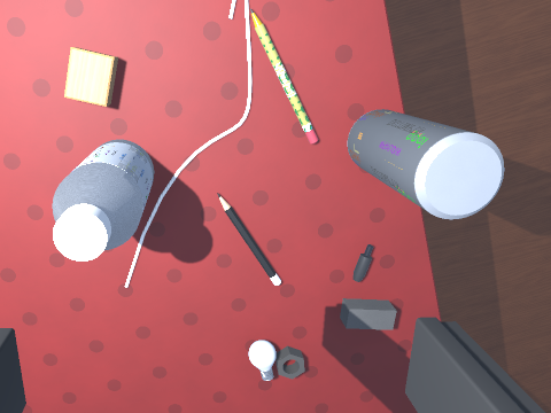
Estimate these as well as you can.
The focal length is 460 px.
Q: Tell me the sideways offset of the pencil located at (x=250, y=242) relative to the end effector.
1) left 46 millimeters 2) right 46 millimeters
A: 2) right 46 millimeters
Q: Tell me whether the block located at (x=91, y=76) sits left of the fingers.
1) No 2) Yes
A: 2) Yes
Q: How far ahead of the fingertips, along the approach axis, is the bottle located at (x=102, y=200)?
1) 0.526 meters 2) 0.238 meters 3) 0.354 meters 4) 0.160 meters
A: 4) 0.160 meters
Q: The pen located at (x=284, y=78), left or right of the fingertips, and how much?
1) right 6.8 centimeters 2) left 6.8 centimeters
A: 1) right 6.8 centimeters
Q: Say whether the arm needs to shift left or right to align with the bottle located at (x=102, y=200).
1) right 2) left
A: 2) left
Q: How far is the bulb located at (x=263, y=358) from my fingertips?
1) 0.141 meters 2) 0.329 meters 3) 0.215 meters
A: 2) 0.329 meters
